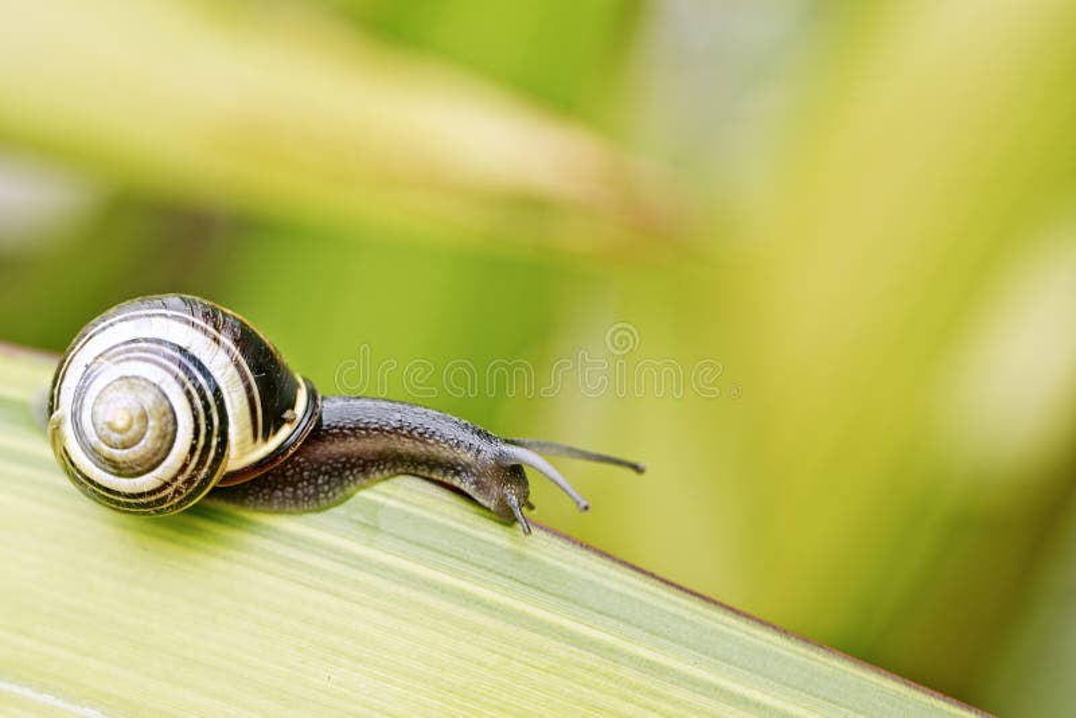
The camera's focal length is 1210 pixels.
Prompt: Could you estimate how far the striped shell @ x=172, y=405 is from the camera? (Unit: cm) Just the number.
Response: 9.5

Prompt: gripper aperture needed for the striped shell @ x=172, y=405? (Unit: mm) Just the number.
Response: 21

